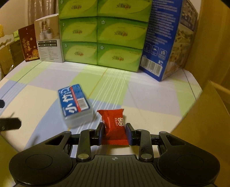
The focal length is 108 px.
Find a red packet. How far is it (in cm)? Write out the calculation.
Position in the image: (114, 126)
Opposite edges: (110, 109), (115, 145)
Apparent size = √((115 − 110)² + (145 − 109)²) = 36 px
Actual size ≈ 4.6 cm
Depth = focal length × actual size ÷ apparent size = 108 × 4.6 ÷ 36 = 13.8 cm
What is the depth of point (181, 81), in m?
0.319
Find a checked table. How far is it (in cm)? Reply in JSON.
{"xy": [150, 92], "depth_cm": 26.0}
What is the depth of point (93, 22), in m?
0.230
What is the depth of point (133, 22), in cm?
21.4
